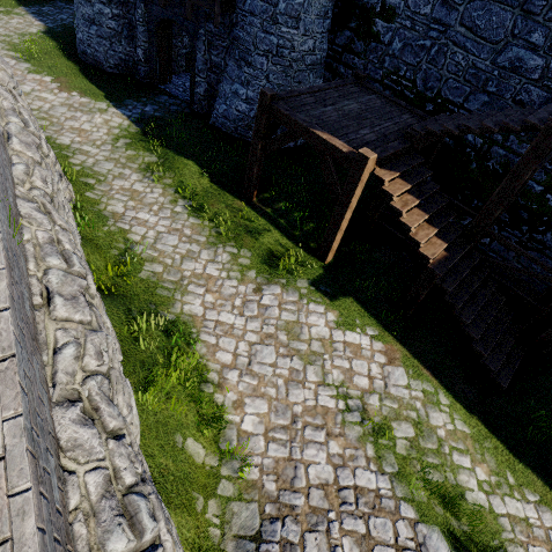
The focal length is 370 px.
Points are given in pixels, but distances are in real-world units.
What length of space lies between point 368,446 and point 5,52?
1949 cm

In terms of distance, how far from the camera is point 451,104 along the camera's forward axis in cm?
1061

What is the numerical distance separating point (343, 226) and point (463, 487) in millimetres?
5471

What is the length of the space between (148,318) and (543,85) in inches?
430

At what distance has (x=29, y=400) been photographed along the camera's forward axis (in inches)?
91.7

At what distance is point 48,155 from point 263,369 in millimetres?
5434

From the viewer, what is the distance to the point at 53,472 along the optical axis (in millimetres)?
2514

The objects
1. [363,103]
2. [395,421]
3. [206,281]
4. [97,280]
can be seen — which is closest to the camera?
[395,421]

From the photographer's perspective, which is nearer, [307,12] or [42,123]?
[307,12]

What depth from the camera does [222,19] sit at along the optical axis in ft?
39.5

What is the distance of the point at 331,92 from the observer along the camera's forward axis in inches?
385

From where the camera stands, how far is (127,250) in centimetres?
866

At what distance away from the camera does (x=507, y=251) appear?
11.5m

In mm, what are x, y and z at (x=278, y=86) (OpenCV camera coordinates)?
(74, -6231, 11673)

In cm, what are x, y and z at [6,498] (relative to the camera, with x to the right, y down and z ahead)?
(-127, 104, 184)

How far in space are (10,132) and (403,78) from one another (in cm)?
1068

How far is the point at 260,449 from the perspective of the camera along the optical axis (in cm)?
642

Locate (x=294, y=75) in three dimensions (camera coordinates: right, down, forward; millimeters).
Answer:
(595, -6481, 11484)

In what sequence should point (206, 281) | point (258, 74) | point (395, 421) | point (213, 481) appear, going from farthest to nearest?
1. point (258, 74)
2. point (206, 281)
3. point (395, 421)
4. point (213, 481)

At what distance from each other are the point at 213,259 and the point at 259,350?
2.73 m

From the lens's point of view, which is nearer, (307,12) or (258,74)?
(307,12)

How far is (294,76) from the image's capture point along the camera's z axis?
11.5 meters

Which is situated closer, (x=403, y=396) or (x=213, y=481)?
(x=213, y=481)
